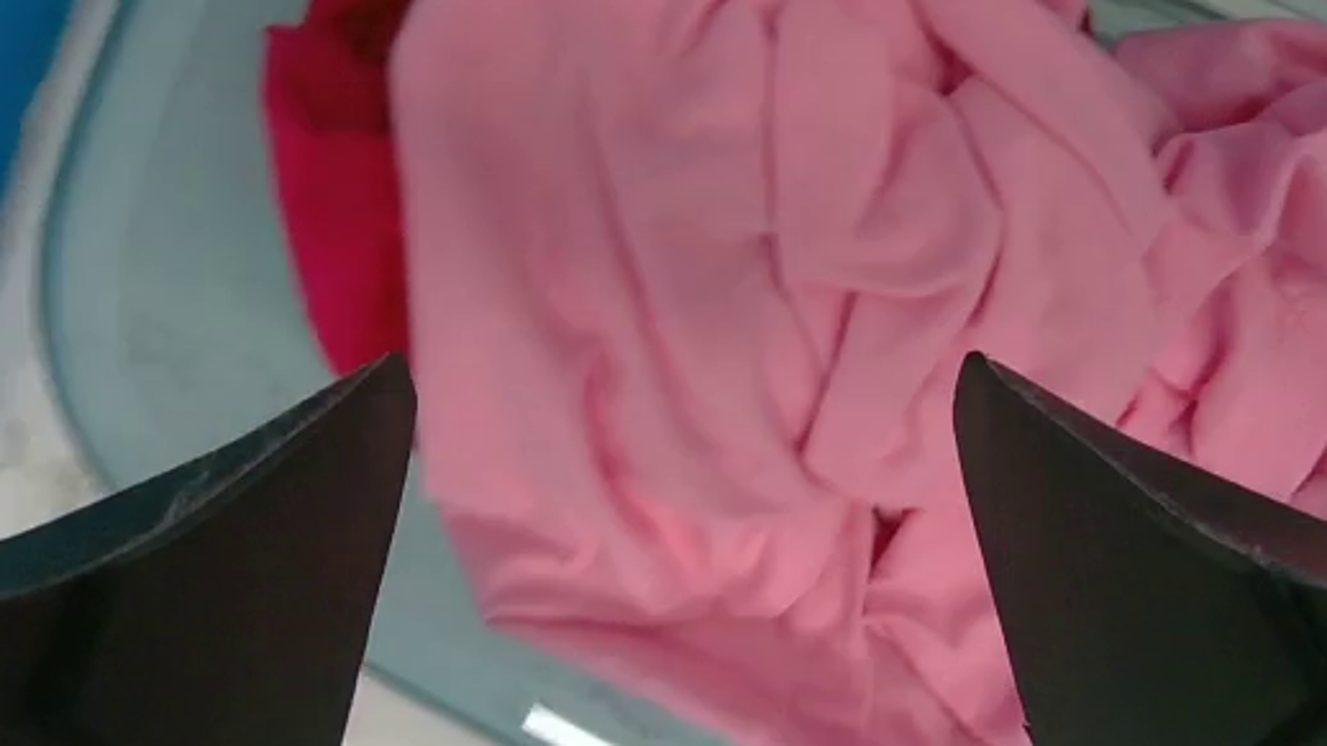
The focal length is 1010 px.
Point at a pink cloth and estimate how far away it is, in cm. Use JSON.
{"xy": [785, 144], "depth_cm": 22.0}
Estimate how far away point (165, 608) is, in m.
0.082
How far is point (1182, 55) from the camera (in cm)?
25.0
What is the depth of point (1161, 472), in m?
0.101
